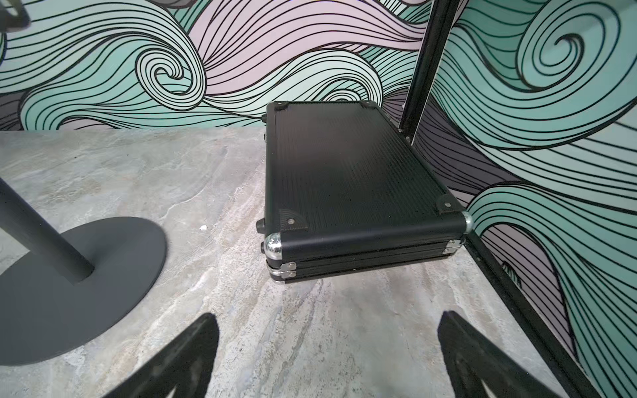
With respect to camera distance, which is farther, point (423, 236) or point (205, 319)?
point (423, 236)

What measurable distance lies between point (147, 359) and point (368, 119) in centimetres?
39.9

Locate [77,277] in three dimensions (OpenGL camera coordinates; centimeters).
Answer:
(-23.6, -7.2, -21.3)

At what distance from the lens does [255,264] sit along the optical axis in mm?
245

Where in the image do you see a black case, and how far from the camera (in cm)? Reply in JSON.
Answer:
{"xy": [351, 179], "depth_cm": 27.3}

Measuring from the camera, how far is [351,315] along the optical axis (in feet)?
0.708

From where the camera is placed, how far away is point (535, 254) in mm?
263

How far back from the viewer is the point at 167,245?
9.94 inches

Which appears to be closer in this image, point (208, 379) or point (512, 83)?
point (208, 379)

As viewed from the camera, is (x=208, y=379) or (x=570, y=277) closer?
(x=208, y=379)

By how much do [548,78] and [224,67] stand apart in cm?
47.9

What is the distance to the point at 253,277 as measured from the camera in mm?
234

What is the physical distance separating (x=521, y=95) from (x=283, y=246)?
32.6 centimetres

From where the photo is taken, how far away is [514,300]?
10.65 inches

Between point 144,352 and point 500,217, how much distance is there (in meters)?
0.415

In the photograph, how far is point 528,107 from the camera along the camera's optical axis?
0.265 meters

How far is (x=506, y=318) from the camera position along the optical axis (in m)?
0.230

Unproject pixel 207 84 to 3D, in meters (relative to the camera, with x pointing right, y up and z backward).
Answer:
(-0.226, 0.202, -0.431)
